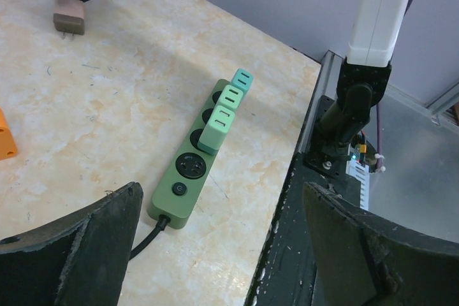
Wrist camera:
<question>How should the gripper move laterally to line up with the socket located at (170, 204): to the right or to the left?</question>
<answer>Left.</answer>
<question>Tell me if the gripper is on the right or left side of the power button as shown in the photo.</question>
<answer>Right.</answer>
